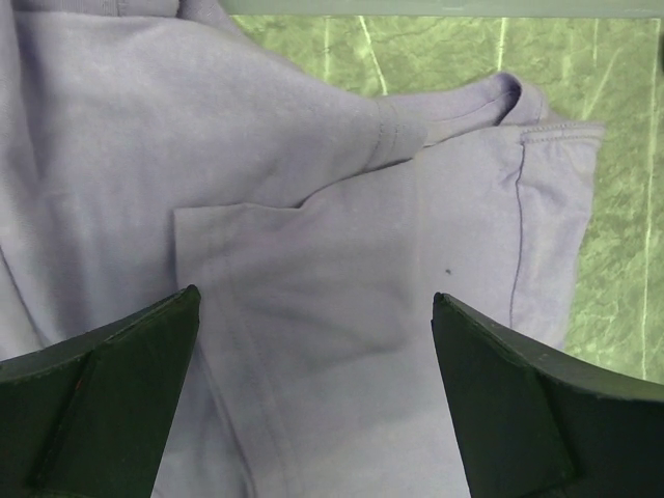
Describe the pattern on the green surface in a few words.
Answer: Marbled with pale, vein-like lines
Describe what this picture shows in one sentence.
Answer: Two dark gripper fingers are held apart over a rumpled pale purple garment lying on a green marbled surface.
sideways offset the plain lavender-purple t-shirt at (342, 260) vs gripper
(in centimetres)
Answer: 1.1 centimetres right
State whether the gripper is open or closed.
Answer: Open
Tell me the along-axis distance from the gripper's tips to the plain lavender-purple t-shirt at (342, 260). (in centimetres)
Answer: 3.4 centimetres
